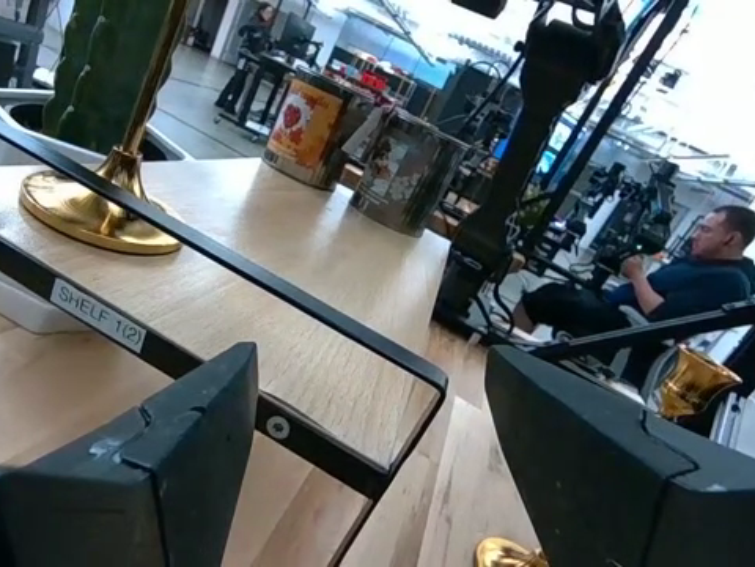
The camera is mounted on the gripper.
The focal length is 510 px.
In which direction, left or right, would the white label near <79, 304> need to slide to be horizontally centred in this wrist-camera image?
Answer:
right
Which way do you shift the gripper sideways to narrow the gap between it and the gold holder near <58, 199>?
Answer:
left
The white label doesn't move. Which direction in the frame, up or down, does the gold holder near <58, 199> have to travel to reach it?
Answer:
down
